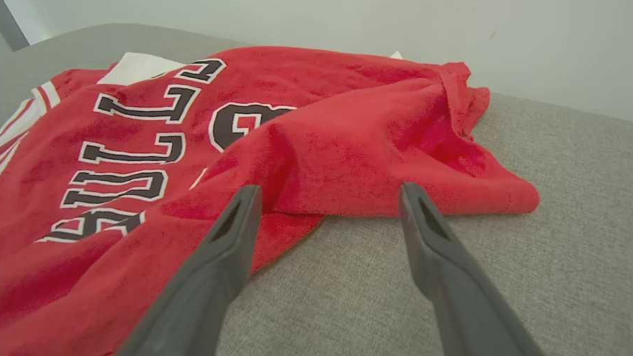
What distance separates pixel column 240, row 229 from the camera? 93 mm
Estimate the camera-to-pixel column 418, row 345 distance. 134 mm
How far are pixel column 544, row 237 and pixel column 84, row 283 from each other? 223 mm
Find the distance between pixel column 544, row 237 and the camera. 165 mm
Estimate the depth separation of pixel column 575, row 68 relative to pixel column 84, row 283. 214 mm
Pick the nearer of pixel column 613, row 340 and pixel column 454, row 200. pixel column 613, row 340
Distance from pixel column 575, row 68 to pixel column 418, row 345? 404 mm
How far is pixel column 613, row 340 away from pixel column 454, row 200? 88 mm
